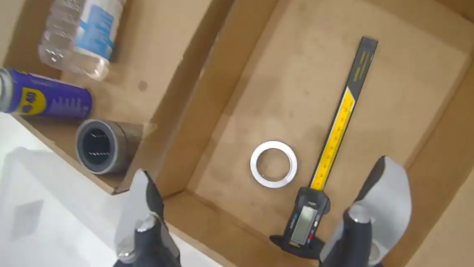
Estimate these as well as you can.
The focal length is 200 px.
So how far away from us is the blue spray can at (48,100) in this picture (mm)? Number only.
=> 201
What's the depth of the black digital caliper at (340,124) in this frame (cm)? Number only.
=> 20.2
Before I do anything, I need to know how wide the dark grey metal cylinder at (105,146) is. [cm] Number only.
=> 5.8
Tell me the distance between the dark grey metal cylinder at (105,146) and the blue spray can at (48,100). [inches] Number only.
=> 3.6
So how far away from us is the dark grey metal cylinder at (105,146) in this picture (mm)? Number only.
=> 194
